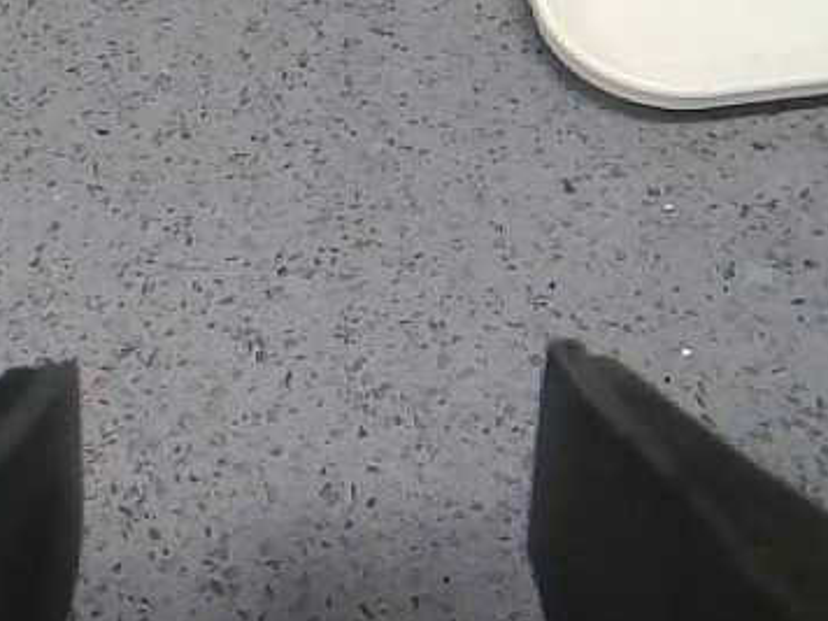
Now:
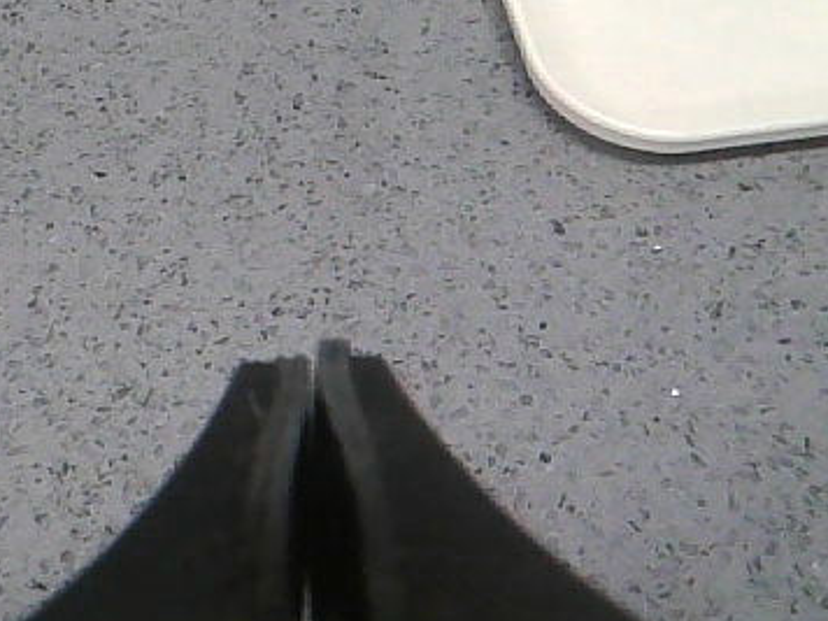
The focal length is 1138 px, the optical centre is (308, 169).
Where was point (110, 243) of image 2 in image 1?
[113, 201]
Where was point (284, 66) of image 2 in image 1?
[290, 23]
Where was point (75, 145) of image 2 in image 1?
[77, 102]
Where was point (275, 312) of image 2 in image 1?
[281, 272]
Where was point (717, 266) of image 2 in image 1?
[729, 225]
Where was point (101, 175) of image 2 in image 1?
[103, 133]
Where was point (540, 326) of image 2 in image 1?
[550, 286]
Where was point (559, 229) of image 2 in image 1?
[569, 188]
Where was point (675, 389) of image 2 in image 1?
[686, 349]
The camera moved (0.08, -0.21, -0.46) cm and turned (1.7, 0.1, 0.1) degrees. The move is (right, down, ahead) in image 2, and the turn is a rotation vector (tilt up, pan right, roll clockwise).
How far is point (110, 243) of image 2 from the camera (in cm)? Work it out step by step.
Same point in image 1: (113, 201)
Lens distortion: small
Corrected for the turn = (113, 201) rotated by (-1.7, -0.1, -0.1) degrees = (111, 235)
Disparity in y = 235 − 243 = -8 px, too small to triangulate
Depth by eye ≈ 27.8 cm
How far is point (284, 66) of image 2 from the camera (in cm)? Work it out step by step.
Same point in image 1: (290, 23)
Lens distortion: small
Corrected for the turn = (290, 23) rotated by (-1.7, -0.1, -0.1) degrees = (288, 57)
Disparity in y = 57 − 66 = -9 px, too small to triangulate
Depth by eye ≈ 31.2 cm
